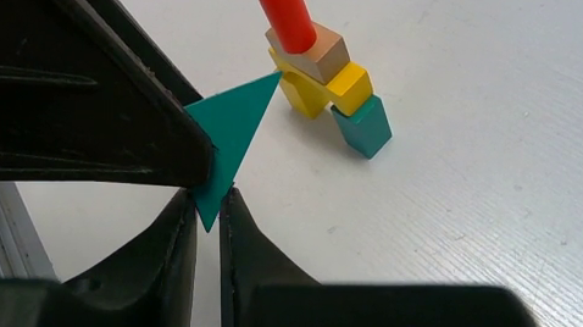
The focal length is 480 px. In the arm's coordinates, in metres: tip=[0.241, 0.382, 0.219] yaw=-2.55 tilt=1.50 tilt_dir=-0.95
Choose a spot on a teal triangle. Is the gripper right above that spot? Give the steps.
Teal triangle: pixel (233, 131)
Where the gripper would land: (210, 199)
Offset right in the image ≈ 0.017 m
Offset up in the image ≈ 0.007 m
Image right, in the arm's axes = (cos(yaw), sin(yaw)) = (cos(-2.55), sin(-2.55)) = (-0.830, -0.558)
Image up, in the arm's axes = (-sin(yaw), cos(yaw)) = (0.558, -0.830)
Move = offset right × image right + offset up × image up = 0.017 × (-0.830, -0.558) + 0.007 × (0.558, -0.830) = (-0.010, -0.015) m
New position = tip + move = (0.241, 0.382) + (-0.010, -0.015) = (0.231, 0.367) m
Length of the move = √((-0.010)² + (-0.015)²) = 0.018 m
Lined up (within 0.02 m)? 0.018 < 0.02, so yes
